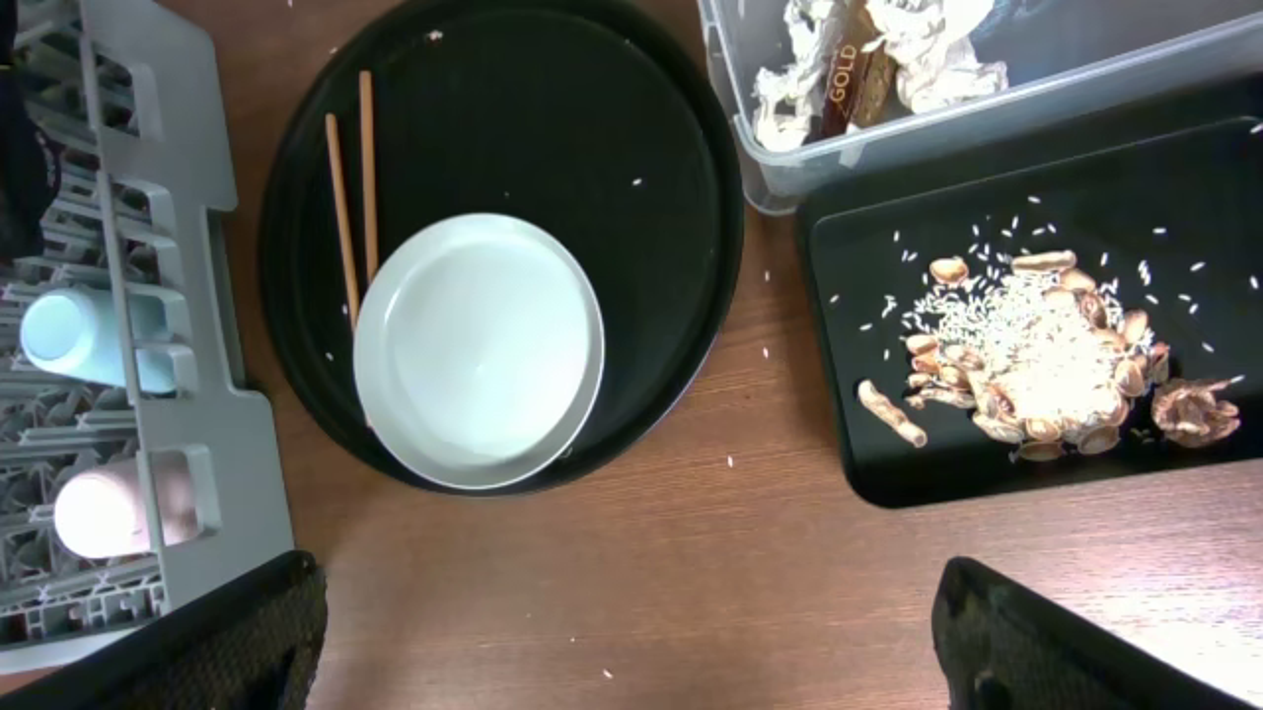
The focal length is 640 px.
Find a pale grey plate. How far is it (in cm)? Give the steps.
Pixel: (480, 350)
Opposite edges: (479, 213), (479, 490)
Span in pixels = 490 - 213 = 277 px
Physical span: about 18.8 cm
Depth = focal length * physical span / span in pixels = 640 * 18.8 / 277 = 43.4 cm
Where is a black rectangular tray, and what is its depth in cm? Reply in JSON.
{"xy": [867, 296], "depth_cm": 39.6}
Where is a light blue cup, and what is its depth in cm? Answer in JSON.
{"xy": [58, 330], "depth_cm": 41.6}
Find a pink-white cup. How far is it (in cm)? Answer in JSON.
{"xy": [119, 507], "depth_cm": 40.0}
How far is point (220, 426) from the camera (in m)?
0.452
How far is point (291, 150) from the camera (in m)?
0.488
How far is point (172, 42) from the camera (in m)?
0.496
